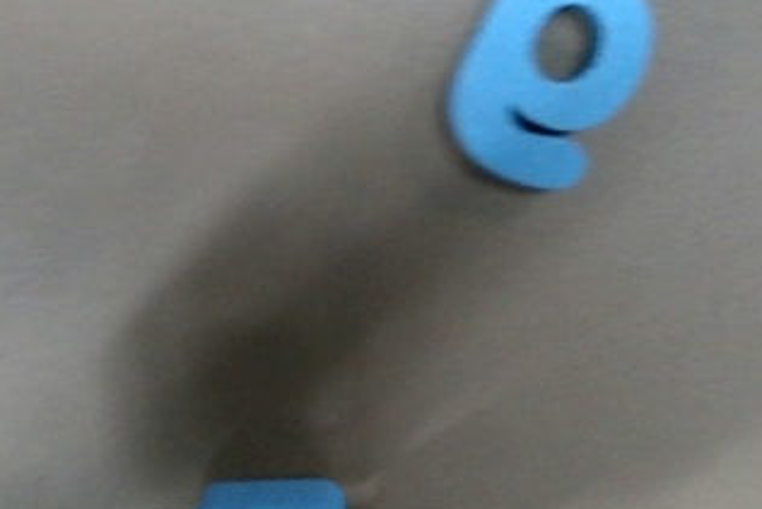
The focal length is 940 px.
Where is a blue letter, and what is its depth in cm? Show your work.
Pixel: (512, 112)
Edge pixels: (479, 32), (619, 107)
Size in pixels = √((619 − 479)² + (107 − 32)²) = 159 px
Real size ≈ 2.3 cm
Distance from the camera = focal length × real size ÷ size in pixels = 940 × 2.3 ÷ 159 = 13.6 cm
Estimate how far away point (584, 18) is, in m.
0.138
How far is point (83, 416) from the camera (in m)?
0.153
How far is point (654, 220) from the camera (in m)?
0.145
